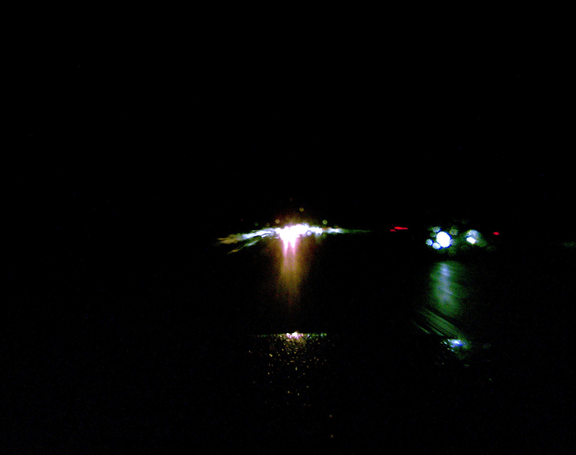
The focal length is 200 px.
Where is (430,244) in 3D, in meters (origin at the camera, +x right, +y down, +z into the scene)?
(7.72, 0.83, 11.04)

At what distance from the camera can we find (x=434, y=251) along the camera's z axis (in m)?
11.3

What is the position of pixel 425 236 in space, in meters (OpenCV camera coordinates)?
(7.67, 0.40, 11.37)

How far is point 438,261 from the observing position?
8.74 meters

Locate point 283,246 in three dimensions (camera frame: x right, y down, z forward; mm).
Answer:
(-513, 1518, 18106)

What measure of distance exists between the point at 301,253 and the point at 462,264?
7.88 meters

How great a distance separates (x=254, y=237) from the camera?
32670mm

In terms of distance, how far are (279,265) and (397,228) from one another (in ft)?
28.4

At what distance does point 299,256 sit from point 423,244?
683 centimetres

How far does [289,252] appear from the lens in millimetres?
14102

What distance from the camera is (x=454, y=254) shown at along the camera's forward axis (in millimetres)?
10537

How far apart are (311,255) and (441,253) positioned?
276 inches

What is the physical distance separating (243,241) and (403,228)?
16.9 metres

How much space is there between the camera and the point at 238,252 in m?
14.6

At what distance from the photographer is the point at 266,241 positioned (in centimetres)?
2630

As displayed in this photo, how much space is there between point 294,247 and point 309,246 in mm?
1313

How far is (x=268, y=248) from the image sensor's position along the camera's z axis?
16.6 metres

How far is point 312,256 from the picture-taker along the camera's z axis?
446 inches
